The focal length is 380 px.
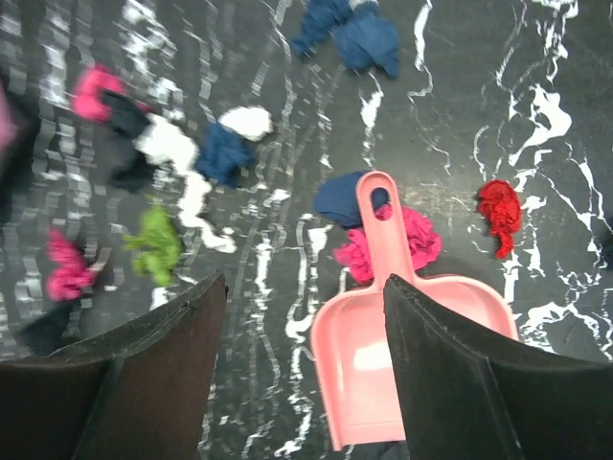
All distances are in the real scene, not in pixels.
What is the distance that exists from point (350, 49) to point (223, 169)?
5.26 inches

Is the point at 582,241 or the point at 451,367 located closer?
the point at 451,367

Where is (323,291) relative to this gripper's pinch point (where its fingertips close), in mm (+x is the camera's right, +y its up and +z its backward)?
(15, -27, -156)

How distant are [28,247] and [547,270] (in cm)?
47.8

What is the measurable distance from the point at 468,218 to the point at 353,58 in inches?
5.78

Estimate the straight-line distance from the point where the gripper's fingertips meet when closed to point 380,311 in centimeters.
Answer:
16.0

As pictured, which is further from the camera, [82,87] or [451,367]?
[82,87]

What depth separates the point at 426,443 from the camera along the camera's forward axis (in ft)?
0.309

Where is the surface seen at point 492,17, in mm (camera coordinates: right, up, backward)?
(136, 159, -273)

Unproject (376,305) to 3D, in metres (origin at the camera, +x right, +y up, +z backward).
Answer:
(0.054, -0.055, -0.291)

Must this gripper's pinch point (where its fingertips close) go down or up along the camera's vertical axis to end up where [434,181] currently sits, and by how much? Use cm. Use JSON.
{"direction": "up", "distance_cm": 5.9}

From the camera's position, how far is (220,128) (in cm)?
30.7

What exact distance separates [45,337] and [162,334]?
359mm

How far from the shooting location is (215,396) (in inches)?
13.01

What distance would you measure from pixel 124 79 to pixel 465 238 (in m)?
0.338

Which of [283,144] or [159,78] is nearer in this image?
[283,144]

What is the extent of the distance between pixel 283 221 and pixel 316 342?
101 mm

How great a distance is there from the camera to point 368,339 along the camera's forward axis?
0.294 meters

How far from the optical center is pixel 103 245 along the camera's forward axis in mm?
362

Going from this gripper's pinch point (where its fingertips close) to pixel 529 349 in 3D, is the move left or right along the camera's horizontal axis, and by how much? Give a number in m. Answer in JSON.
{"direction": "right", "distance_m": 0.048}

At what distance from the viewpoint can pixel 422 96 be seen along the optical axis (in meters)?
0.286

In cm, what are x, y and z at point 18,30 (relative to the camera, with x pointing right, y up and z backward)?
(-30.4, 21.4, -39.2)

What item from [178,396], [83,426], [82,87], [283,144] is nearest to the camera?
[83,426]

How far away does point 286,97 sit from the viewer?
0.314 metres

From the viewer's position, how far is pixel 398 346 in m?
0.120

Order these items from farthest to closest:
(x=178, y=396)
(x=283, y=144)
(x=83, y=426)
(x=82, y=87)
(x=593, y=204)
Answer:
1. (x=82, y=87)
2. (x=283, y=144)
3. (x=593, y=204)
4. (x=178, y=396)
5. (x=83, y=426)

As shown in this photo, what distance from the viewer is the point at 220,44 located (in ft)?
1.084
